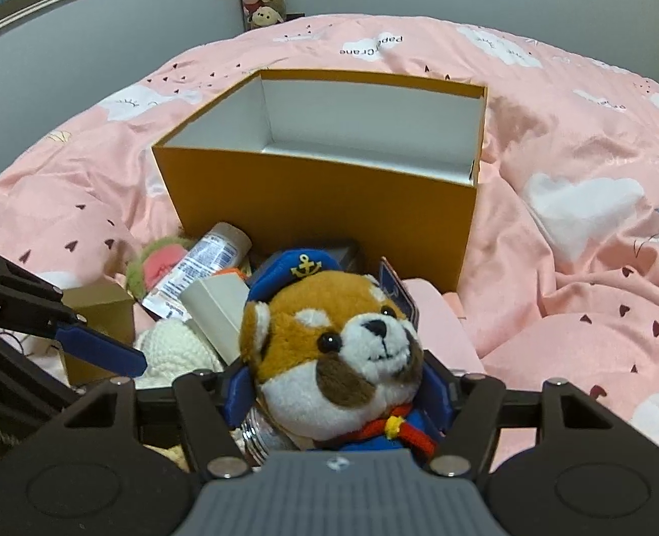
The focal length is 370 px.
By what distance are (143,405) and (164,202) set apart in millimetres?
402

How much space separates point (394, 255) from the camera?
1.026 feet

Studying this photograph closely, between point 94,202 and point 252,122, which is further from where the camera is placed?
point 252,122

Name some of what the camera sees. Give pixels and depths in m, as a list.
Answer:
- brown-and-white plush dog (342, 332): 0.121 m
- pink bed (523, 281): 0.310 m

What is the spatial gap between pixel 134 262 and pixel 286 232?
0.151 meters

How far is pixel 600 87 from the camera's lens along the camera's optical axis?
2.315ft

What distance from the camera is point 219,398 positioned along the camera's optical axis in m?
0.098

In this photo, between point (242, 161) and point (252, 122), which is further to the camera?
point (252, 122)

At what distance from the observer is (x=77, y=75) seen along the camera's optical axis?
119.3cm

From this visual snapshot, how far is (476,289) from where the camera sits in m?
0.306

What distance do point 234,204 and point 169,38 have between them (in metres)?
1.816

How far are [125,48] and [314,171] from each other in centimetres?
171.1

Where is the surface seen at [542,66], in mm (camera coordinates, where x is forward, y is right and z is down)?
(770, 546, -523)

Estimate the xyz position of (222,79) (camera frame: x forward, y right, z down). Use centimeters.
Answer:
(75.8, -24.3, -42.2)

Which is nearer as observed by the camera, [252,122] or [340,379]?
[340,379]

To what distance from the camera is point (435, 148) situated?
0.447 meters

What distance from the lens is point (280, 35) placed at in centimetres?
103.1

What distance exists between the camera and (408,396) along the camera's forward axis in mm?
112
